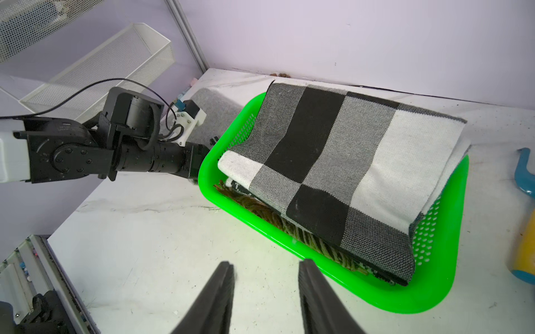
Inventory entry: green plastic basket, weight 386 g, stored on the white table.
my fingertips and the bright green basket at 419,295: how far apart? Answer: ~21 cm
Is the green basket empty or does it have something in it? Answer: It has something in it.
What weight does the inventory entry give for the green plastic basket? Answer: The entry gives its weight as 386 g.
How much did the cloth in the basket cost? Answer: Can't tell from the photo.
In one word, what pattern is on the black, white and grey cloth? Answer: Checkered
